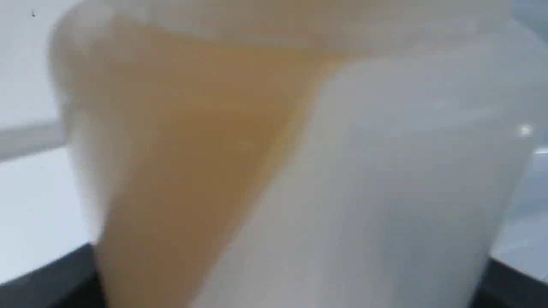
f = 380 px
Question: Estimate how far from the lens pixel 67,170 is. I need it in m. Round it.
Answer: Around 0.34 m.

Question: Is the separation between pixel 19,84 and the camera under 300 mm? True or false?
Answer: true

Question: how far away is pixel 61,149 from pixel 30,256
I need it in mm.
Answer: I'd say 145 mm.

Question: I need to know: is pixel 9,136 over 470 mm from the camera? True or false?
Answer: false

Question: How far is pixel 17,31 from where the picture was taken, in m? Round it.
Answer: About 0.21 m from the camera.

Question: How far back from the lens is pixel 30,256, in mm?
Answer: Estimated at 383 mm.

